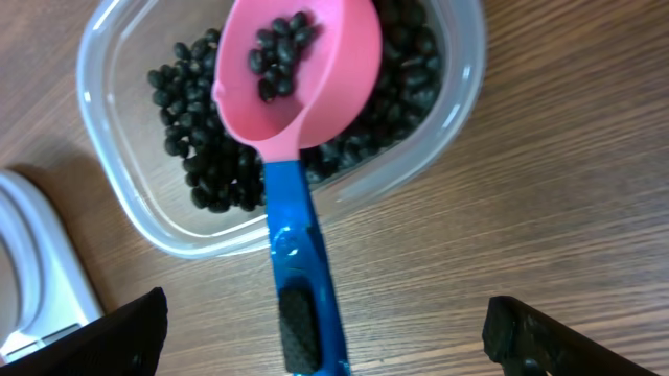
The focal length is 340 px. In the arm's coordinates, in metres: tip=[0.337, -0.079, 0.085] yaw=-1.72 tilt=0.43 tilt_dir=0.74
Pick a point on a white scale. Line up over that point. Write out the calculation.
White scale: pixel (59, 307)
Going straight down, the gripper lands at: (338, 300)
Error right in the image ≈ -0.269 m
Error up in the image ≈ -0.095 m
Image right, in the arm's axes = (cos(yaw), sin(yaw)) = (cos(-1.72), sin(-1.72)) = (-0.149, -0.989)
Image up, in the arm's axes = (-sin(yaw), cos(yaw)) = (0.989, -0.149)
Move = error right × image right + error up × image up = -0.269 × (-0.149, -0.989) + (-0.095) × (0.989, -0.149) = (-0.054, 0.280) m
Goal = tip + move = (0.337, -0.079) + (-0.054, 0.280) = (0.283, 0.201) m
Distance to move = √((-0.054)² + 0.280²) = 0.285 m
Lined up to begin with (within 0.02 m)? 0.285 ≥ 0.02, so no
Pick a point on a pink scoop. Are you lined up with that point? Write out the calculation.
Pink scoop: pixel (340, 55)
Going straight down, the gripper lands at: (338, 300)
Error right in the image ≈ -0.007 m
Error up in the image ≈ 0.074 m
Image right, in the arm's axes = (cos(yaw), sin(yaw)) = (cos(-1.72), sin(-1.72)) = (-0.149, -0.989)
Image up, in the arm's axes = (-sin(yaw), cos(yaw)) = (0.989, -0.149)
Move = error right × image right + error up × image up = -0.007 × (-0.149, -0.989) + 0.074 × (0.989, -0.149) = (0.074, -0.004) m
Goal = tip + move = (0.337, -0.079) + (0.074, -0.004) = (0.411, -0.083) m
Distance to move = √(0.074² + (-0.004)²) = 0.074 m
Lined up (within 0.02 m)? 0.074 ≥ 0.02, so no
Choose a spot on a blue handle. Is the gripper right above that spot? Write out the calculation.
Blue handle: pixel (296, 238)
Going straight down, the gripper lands at: (338, 300)
Error right in the image ≈ -0.016 m
Error up in the image ≈ 0.016 m
Image right, in the arm's axes = (cos(yaw), sin(yaw)) = (cos(-1.72), sin(-1.72)) = (-0.149, -0.989)
Image up, in the arm's axes = (-sin(yaw), cos(yaw)) = (0.989, -0.149)
Move = error right × image right + error up × image up = -0.016 × (-0.149, -0.989) + 0.016 × (0.989, -0.149) = (0.018, 0.013) m
Goal = tip + move = (0.337, -0.079) + (0.018, 0.013) = (0.355, -0.066) m
Distance to move = √(0.018² + 0.013²) = 0.022 m
Lined up (within 0.02 m)? 0.022 ≥ 0.02, so no
